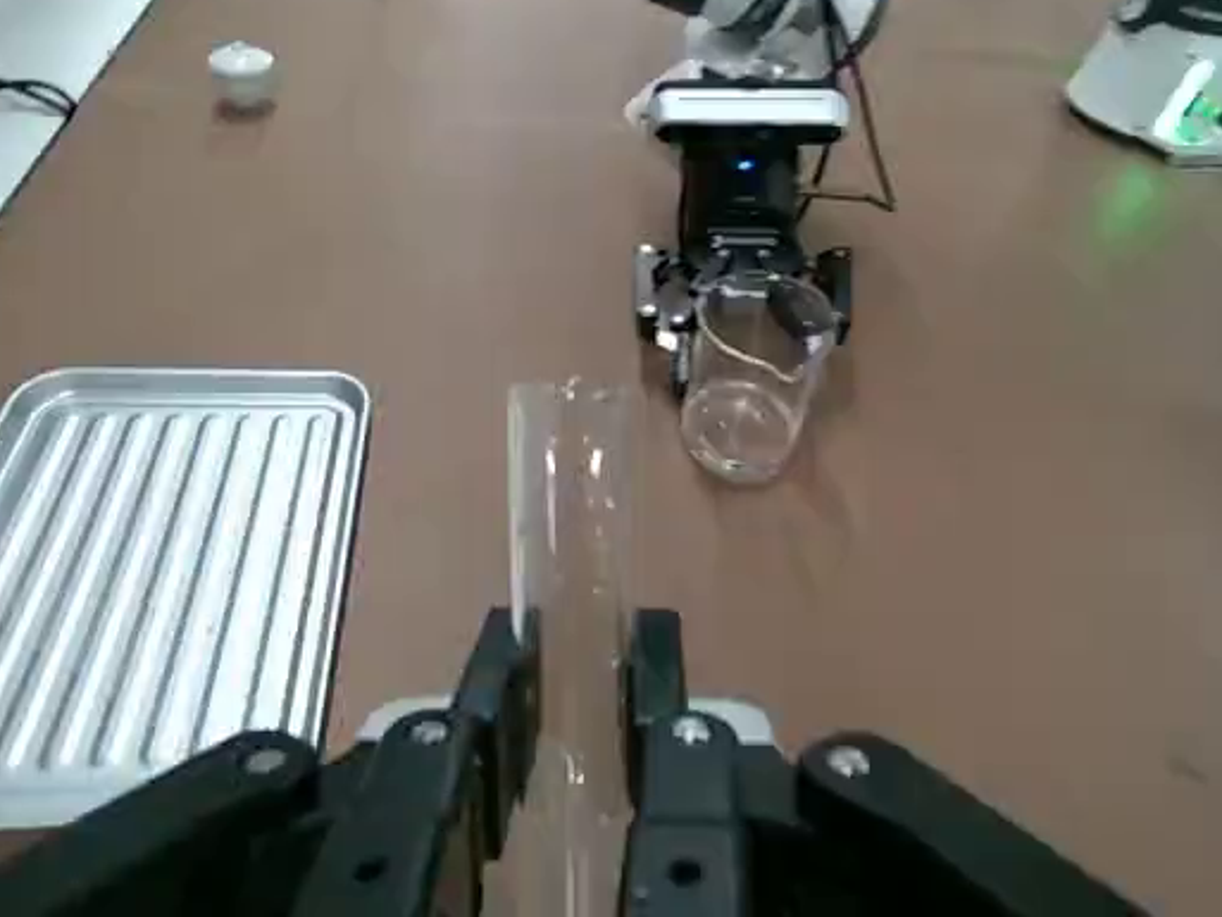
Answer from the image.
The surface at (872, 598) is 0.0 centimetres above the work surface.
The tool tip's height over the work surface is 27.0 centimetres.
